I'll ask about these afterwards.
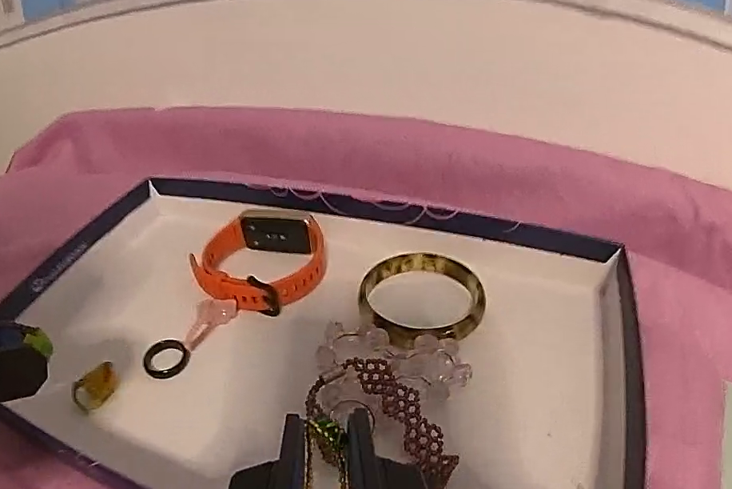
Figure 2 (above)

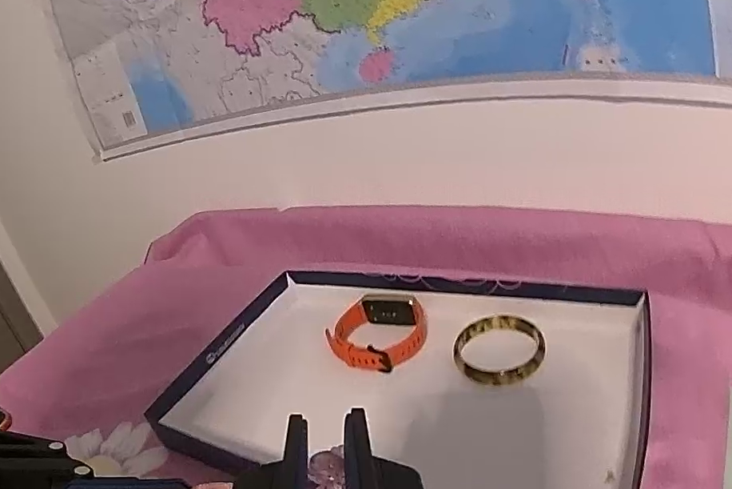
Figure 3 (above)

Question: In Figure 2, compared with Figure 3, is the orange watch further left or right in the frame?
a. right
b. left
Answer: b.

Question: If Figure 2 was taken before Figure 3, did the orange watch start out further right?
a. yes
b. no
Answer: b.

